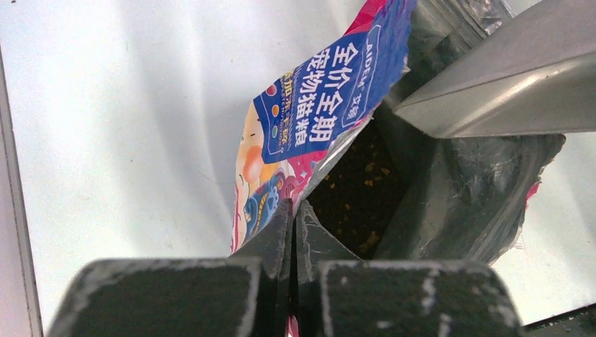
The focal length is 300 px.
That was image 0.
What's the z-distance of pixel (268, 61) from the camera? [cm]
45.3cm.

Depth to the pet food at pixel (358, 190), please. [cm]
36.3cm.

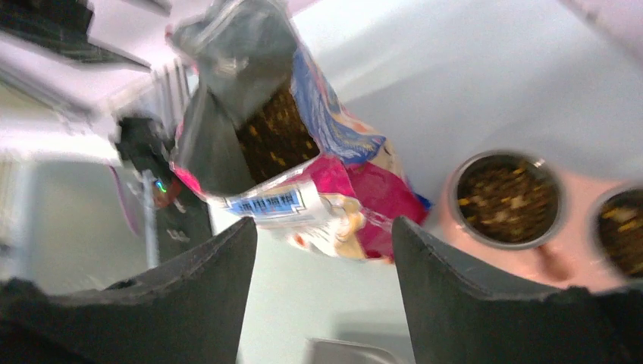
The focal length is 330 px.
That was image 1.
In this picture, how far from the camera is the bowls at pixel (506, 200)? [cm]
41.0cm.

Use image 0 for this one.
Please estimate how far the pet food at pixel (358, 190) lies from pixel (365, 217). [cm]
3.3cm.

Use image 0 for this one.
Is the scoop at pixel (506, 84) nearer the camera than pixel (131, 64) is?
Yes.

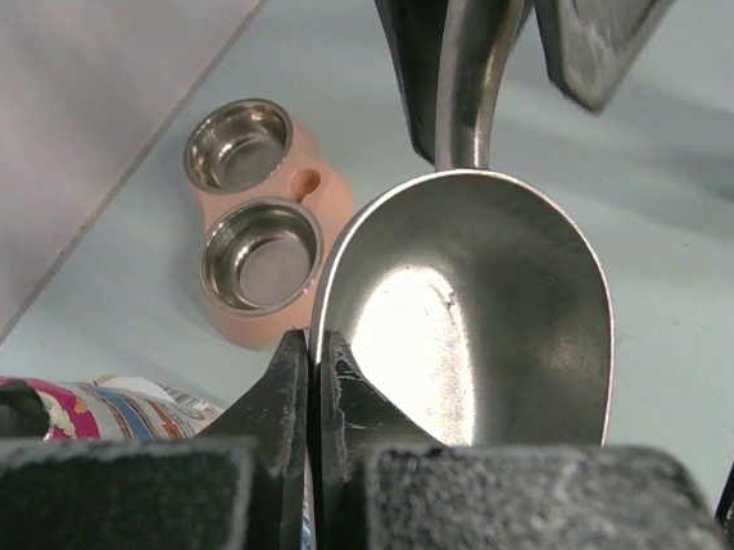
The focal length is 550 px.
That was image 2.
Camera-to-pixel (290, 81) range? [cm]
72.0cm.

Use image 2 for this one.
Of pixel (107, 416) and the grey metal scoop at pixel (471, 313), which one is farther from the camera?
Pixel (107, 416).

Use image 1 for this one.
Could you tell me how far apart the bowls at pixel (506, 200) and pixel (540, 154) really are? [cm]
11.1cm.

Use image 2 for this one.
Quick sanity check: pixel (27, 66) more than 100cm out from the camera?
No.

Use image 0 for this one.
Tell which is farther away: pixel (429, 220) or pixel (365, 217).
Pixel (365, 217).

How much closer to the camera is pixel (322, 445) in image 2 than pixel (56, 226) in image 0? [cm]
32.2cm.

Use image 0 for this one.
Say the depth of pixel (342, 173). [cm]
36.1cm.

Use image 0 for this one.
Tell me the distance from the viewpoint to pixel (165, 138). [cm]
42.5cm.

